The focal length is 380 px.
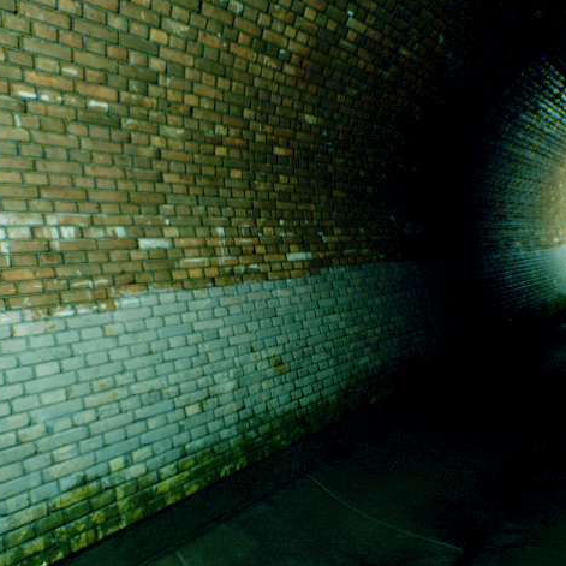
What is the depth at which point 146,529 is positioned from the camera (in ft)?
7.87

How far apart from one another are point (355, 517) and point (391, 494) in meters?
0.44

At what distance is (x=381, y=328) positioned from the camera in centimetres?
486

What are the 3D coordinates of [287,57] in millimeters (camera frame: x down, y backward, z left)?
(-2137, -3909, -34)

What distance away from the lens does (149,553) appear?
2367 millimetres

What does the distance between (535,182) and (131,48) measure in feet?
32.5

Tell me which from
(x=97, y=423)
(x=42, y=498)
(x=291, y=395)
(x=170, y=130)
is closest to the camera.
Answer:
(x=42, y=498)

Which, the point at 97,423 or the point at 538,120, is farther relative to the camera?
the point at 538,120

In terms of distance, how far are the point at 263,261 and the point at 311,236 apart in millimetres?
823

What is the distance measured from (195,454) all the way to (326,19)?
4.14 metres

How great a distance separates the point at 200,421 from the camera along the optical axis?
9.78ft

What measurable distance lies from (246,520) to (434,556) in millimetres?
1279

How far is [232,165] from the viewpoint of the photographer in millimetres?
3796

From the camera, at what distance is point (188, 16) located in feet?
10.4

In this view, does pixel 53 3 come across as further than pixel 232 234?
No

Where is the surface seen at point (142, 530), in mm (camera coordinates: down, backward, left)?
(1652, -2385, 939)

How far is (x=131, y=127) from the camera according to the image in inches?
123

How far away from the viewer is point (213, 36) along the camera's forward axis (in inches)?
133

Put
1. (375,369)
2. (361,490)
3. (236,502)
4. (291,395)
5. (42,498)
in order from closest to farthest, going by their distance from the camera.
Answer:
(42,498) → (236,502) → (361,490) → (291,395) → (375,369)

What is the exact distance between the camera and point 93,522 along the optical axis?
2.32m

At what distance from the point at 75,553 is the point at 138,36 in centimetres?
358

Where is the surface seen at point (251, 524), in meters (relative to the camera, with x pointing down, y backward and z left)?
(1.78, -2.66, 0.23)
